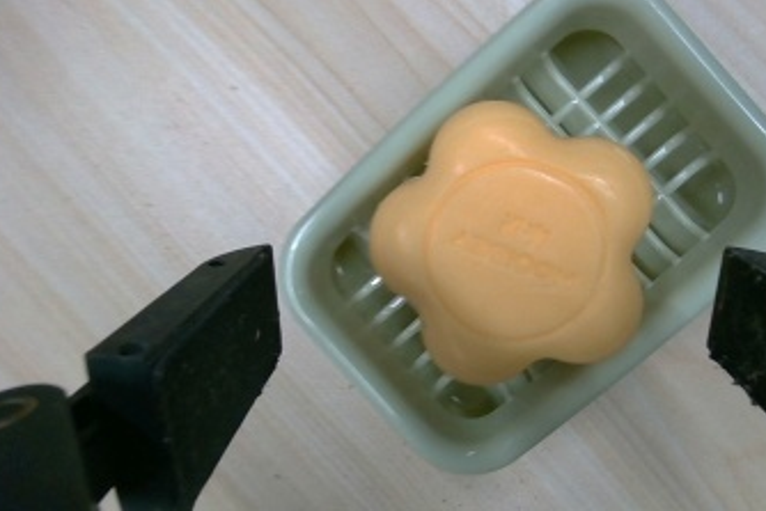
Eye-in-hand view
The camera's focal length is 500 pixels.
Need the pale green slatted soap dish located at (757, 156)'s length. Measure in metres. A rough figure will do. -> Approx. 0.12 m.
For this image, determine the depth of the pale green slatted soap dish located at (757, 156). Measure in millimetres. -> Approx. 123 mm.
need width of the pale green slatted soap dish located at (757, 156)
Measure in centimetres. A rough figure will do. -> Approx. 9 cm.
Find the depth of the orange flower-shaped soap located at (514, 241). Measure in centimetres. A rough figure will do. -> Approx. 10 cm.
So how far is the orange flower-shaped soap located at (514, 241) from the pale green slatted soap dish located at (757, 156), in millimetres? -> Approx. 69 mm.
